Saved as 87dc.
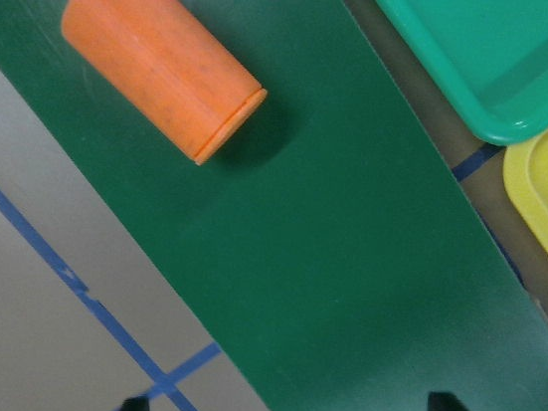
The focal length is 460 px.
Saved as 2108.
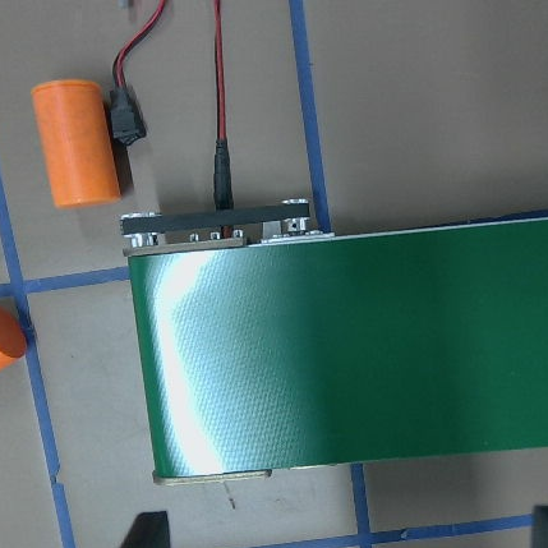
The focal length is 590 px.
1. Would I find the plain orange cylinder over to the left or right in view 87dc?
left
